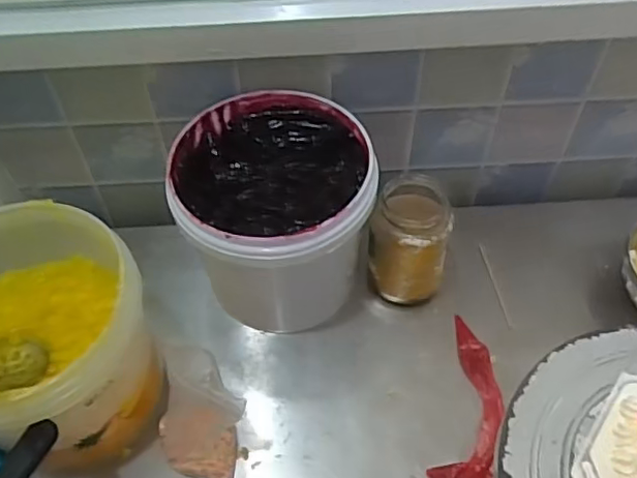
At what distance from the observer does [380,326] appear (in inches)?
28.21

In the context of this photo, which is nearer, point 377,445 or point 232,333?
point 377,445

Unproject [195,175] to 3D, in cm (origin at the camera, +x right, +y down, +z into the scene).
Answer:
(-12.5, -6.5, 62.6)

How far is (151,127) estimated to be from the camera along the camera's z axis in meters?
0.702

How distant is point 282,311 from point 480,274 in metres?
0.242

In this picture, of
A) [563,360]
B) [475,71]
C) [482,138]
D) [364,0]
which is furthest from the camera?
[482,138]

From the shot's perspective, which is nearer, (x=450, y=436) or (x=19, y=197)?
(x=450, y=436)

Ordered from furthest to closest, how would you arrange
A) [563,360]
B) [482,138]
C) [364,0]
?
[482,138]
[364,0]
[563,360]

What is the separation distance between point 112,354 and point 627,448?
41.0 cm

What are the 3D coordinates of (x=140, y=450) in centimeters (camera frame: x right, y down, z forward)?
(-18.0, 21.3, 61.9)

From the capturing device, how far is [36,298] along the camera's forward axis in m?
0.608

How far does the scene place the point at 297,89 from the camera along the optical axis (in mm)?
667

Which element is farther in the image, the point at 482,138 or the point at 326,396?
the point at 482,138

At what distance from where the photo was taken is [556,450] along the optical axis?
491mm

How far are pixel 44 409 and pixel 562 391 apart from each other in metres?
0.422

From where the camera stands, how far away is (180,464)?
584 mm

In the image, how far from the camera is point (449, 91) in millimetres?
693

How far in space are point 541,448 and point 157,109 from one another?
516mm

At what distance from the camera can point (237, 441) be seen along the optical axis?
2.061 ft

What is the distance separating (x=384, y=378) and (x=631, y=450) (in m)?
0.278

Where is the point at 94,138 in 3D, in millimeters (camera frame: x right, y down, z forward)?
(-261, -117, 714)

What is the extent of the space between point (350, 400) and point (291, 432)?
0.072m

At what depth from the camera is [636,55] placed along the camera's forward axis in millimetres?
673
